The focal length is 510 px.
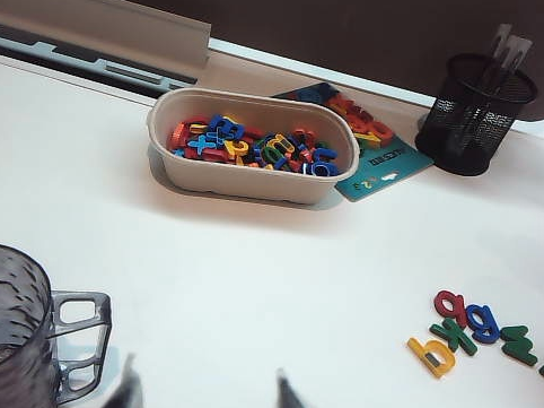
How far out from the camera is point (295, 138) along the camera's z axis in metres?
0.51

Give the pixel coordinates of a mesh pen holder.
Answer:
(475, 112)

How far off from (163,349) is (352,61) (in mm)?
418

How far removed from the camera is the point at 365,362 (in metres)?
0.37

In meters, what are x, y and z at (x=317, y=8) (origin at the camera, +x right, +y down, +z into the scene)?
(0.052, -0.222, 0.580)

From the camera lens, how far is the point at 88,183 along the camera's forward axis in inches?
17.26

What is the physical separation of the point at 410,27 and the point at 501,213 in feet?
0.73

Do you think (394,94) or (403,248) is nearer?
(403,248)

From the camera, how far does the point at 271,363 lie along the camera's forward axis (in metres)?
0.35

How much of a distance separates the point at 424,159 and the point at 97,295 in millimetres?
403

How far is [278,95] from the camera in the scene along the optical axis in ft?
1.97

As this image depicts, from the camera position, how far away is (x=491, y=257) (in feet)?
1.56

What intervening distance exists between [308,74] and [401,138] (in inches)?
5.90

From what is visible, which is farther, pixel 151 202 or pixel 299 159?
pixel 299 159

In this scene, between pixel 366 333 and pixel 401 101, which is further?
pixel 401 101

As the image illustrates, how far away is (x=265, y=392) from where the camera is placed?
337mm

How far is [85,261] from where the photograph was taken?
0.38 metres

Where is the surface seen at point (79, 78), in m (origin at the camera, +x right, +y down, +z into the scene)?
(-0.209, -0.136, 0.548)
